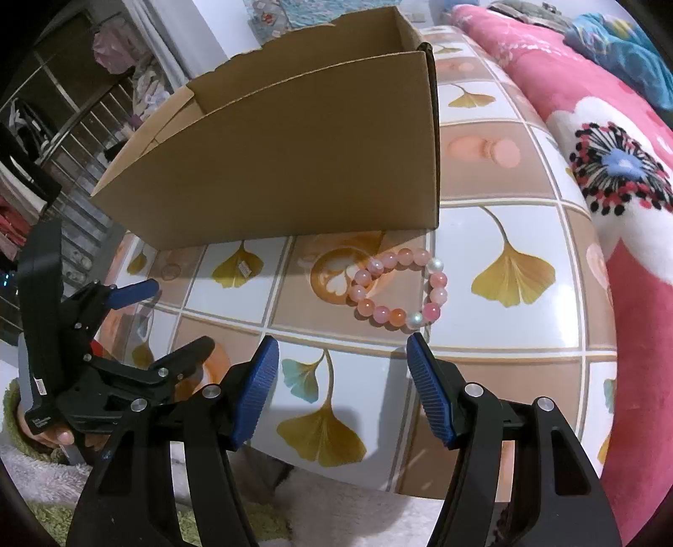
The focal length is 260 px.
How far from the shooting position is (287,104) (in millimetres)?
84

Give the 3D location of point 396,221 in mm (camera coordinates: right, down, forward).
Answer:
(32, -34, 154)

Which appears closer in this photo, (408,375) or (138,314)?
(408,375)

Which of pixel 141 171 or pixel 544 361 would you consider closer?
pixel 544 361

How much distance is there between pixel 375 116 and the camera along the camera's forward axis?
8.7cm

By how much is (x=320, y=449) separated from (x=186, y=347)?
0.106 metres

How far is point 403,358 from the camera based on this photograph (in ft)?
0.424

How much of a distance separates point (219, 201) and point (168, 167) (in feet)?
0.142

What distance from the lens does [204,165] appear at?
0.386 ft

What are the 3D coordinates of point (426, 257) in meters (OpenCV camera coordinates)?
(0.048, -0.012, 0.145)

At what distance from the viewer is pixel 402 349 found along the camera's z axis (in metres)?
0.132

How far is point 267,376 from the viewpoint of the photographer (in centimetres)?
10.1

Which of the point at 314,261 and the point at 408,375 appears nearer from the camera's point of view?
the point at 408,375

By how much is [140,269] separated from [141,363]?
0.126 metres

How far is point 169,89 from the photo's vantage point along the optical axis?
112.5 centimetres

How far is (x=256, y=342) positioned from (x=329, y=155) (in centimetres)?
12.1

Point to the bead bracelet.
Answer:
[399,292]

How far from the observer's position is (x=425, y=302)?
0.138 meters
